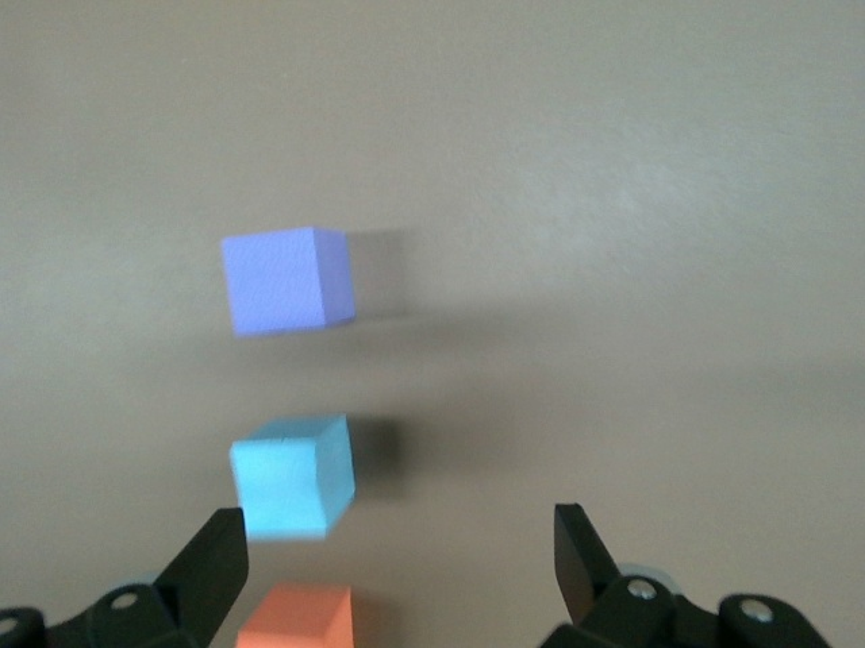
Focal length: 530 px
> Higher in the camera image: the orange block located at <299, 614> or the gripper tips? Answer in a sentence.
The gripper tips are higher in the camera image.
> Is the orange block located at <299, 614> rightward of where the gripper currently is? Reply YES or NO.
NO
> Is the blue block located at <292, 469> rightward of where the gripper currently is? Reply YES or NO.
NO
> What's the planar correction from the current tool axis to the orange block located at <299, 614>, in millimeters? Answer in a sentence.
The alignment correction needed for the orange block located at <299, 614> in the gripper's own frame is 87 mm to the left and 174 mm down.
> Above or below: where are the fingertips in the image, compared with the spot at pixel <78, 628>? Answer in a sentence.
In the image, the fingertips are above the spot at pixel <78, 628>.
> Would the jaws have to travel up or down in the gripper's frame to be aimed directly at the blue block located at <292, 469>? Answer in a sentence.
To aim directly at the blue block located at <292, 469>, the end effector must shift, in its own frame, down.
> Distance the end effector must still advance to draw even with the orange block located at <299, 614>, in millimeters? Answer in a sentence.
Ignoring sideways offset, the orange block located at <299, 614> is ahead of the fingertips along the gripper's axis by 195 mm.
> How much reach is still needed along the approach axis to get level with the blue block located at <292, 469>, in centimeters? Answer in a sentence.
In the pointing direction, the distance still to close between the jaws and the blue block located at <292, 469> is 15.4 cm.
